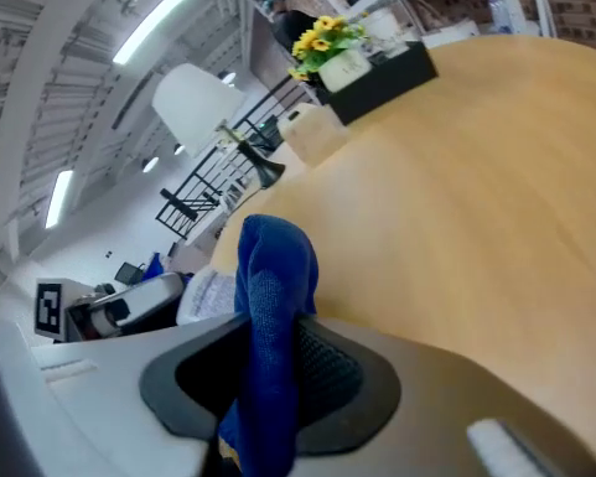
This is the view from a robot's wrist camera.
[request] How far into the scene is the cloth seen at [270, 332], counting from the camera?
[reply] ~0.091 meters
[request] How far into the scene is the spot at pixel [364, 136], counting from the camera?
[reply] ~0.328 meters
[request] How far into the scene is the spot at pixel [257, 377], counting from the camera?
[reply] ~0.084 meters
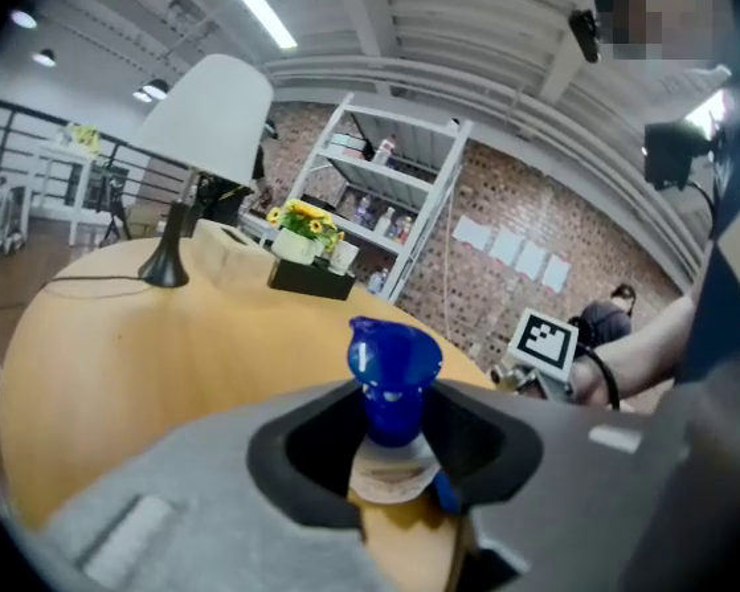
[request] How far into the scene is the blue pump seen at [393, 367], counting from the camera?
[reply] ~0.096 meters
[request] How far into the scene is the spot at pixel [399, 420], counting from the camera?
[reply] ~0.104 meters
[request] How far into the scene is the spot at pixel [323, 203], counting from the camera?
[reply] ~1.274 meters
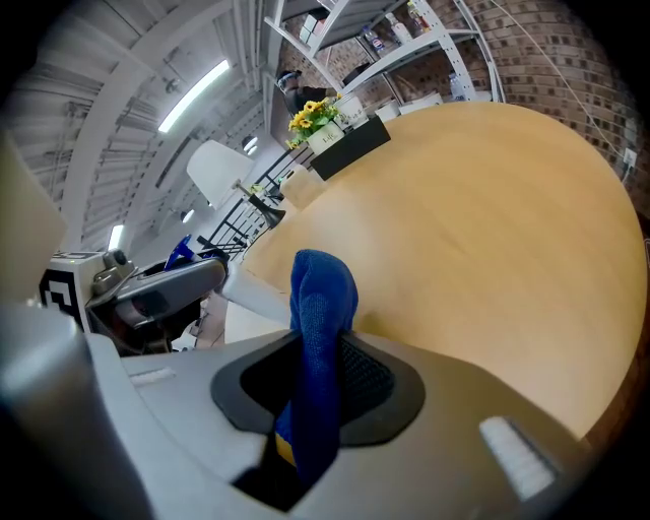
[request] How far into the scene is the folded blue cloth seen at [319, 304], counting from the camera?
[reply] ~0.098 meters
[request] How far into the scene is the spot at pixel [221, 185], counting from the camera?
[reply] ~0.382 meters
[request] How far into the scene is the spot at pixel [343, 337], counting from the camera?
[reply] ~0.088 meters
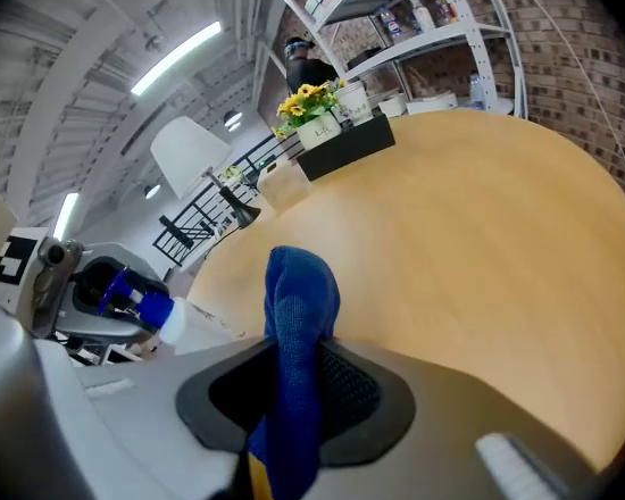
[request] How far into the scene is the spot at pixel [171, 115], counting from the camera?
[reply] ~2.226 meters
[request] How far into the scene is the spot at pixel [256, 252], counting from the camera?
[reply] ~0.360 meters
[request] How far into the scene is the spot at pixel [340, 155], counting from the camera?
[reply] ~0.411 meters
